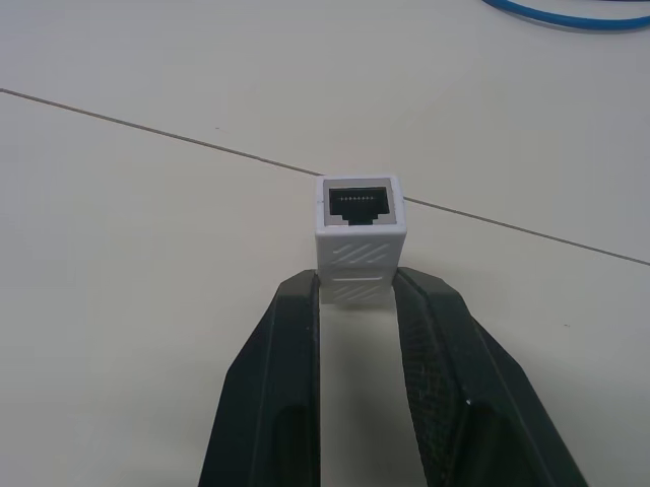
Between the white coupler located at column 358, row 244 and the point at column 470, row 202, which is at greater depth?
the point at column 470, row 202
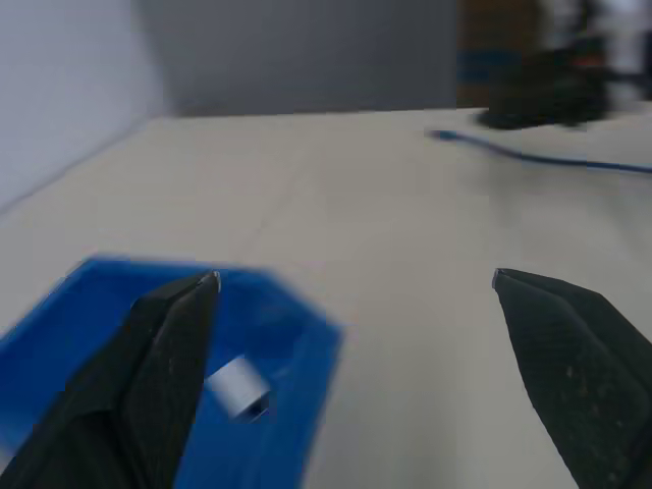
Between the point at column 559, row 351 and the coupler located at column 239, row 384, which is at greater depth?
the coupler located at column 239, row 384
